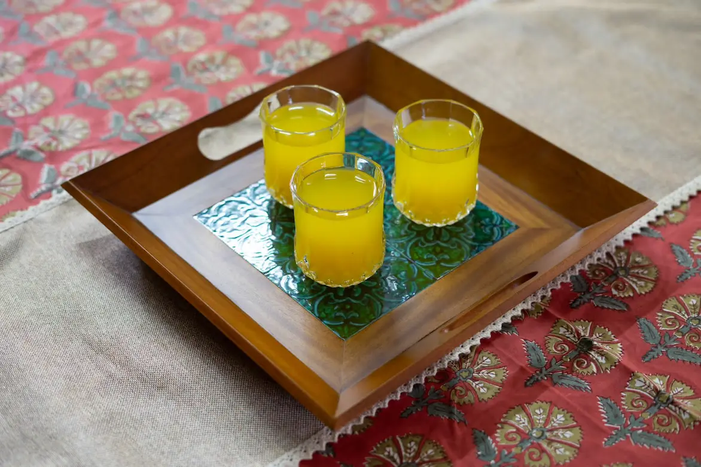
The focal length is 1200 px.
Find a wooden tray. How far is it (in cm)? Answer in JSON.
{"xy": [421, 320], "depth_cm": 78.2}
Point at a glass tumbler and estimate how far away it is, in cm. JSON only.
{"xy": [339, 219], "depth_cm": 77.1}
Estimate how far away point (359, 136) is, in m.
0.938
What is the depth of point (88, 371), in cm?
78.6
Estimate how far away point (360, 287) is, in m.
0.805
